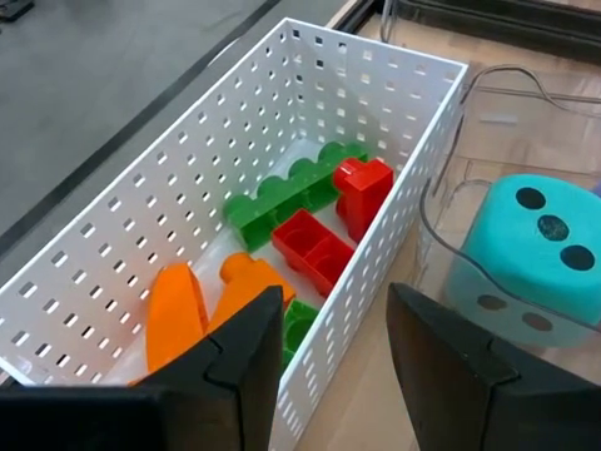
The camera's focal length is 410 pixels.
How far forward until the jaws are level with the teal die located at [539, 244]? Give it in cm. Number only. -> 11.4
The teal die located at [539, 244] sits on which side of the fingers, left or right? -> right
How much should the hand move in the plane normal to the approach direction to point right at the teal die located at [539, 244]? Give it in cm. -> 12.3 to the right; 3.0 down
